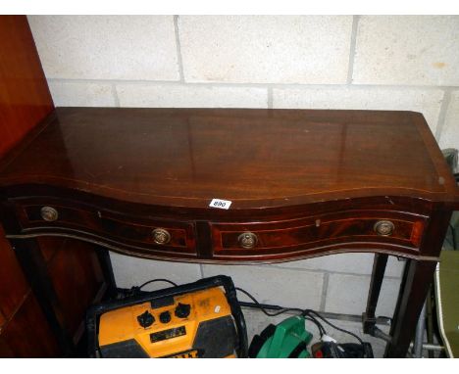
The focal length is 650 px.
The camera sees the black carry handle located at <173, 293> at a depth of 164 cm.
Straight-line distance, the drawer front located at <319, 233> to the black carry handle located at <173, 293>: 48 cm.
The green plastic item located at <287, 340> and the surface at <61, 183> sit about 76 cm from each other.
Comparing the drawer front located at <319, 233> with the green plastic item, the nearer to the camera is the drawer front.
